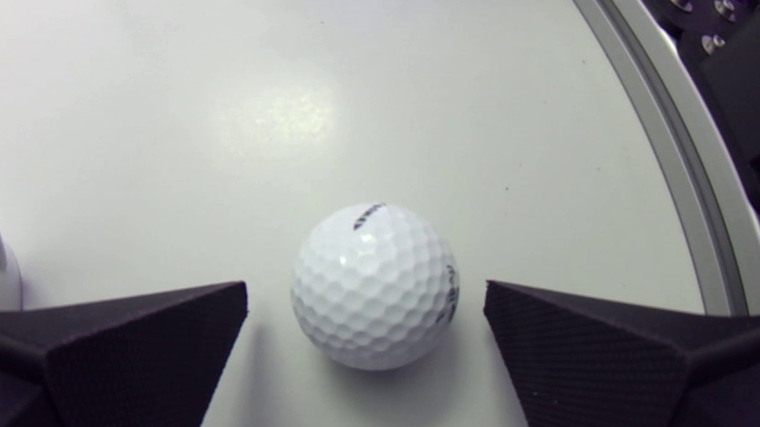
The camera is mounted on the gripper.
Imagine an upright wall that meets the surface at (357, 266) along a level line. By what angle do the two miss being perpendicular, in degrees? 10
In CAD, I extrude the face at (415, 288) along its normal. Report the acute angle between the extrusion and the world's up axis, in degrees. 25
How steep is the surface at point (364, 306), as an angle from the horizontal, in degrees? 22
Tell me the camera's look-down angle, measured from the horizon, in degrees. 68
